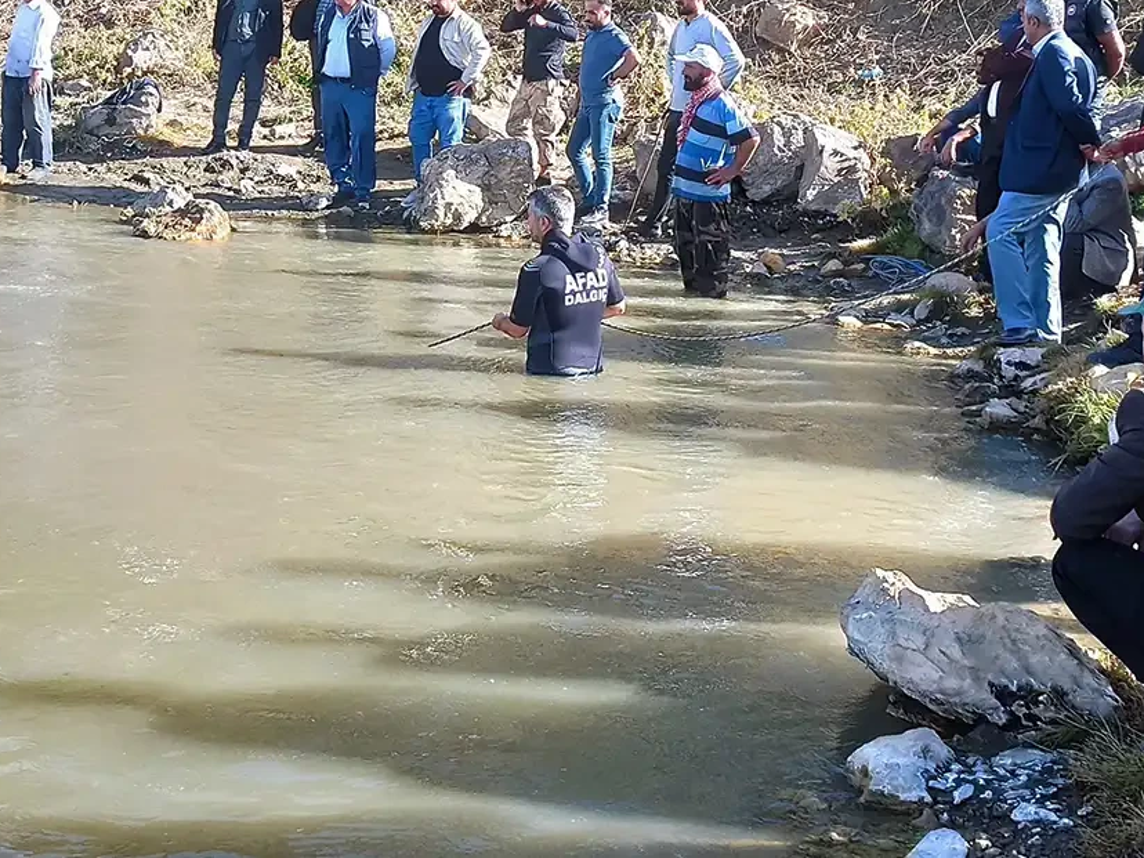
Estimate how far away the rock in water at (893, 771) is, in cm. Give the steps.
Endpoints: (846, 761), (953, 760)
True span ≈ 28.8 cm
Apparent span = √((953 - 846)² + (761 - 760)²) = 107 px
Focal length ≈ 1810 px
Depth = focal length × true span / apparent span = 1810 × 28.8 / 107 = 487.2 cm
